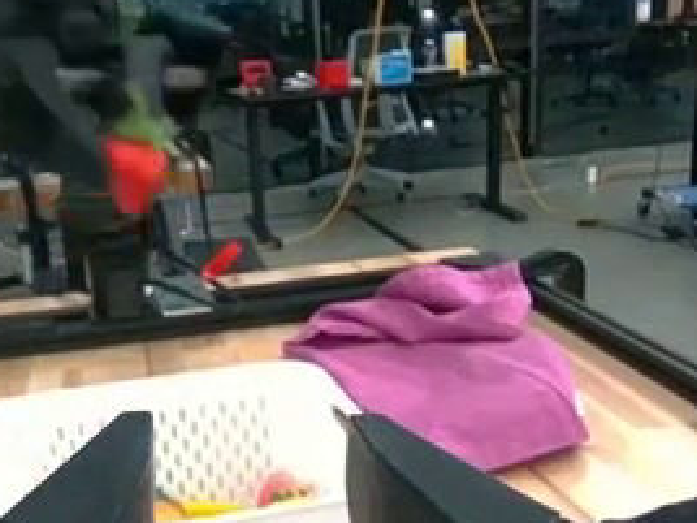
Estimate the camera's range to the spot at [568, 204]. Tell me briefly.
4.83 m.

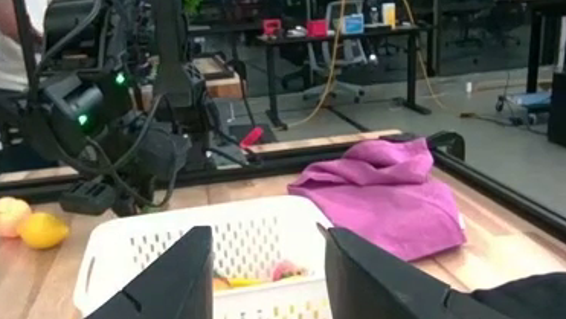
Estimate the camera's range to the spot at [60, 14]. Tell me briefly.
0.48 m.

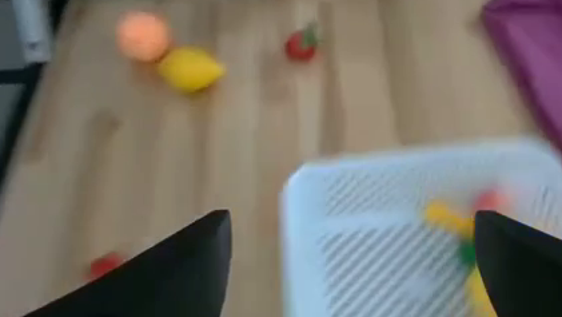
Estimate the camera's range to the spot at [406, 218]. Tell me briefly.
0.36 m.

